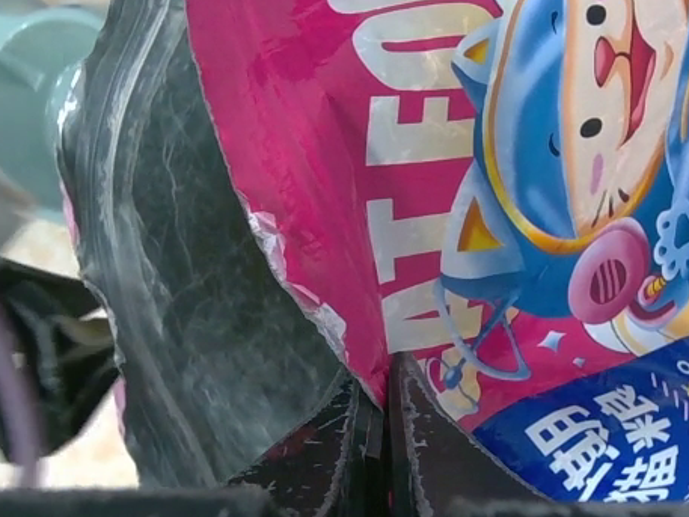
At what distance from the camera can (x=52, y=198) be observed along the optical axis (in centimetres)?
45.6

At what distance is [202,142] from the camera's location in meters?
0.149

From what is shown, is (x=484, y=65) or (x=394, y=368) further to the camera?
(x=484, y=65)

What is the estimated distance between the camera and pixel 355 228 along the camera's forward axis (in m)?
0.131

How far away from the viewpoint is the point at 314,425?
98 millimetres

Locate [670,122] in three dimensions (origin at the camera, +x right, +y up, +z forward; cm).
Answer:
(9.3, 3.9, 18.0)

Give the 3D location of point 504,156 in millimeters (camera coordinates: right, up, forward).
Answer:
(39, 25, 156)

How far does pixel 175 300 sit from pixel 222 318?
12 millimetres

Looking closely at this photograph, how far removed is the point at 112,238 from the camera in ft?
0.518

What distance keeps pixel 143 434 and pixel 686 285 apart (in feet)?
0.522

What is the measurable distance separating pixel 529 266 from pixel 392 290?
0.042 metres

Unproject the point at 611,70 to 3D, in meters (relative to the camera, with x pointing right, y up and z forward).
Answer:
(0.070, 0.050, 0.166)

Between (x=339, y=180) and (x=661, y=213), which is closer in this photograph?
(x=339, y=180)

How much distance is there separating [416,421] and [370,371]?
25 millimetres

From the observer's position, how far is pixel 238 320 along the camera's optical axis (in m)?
0.151

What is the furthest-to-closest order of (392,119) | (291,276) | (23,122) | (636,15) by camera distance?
1. (23,122)
2. (636,15)
3. (392,119)
4. (291,276)

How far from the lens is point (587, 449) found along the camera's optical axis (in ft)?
0.525

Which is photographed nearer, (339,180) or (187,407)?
(339,180)

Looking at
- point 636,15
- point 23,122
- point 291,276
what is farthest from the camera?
point 23,122

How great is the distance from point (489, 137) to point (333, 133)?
0.135ft

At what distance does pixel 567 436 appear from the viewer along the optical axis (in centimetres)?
16.1

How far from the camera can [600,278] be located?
0.175m

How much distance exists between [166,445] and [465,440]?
0.309 feet
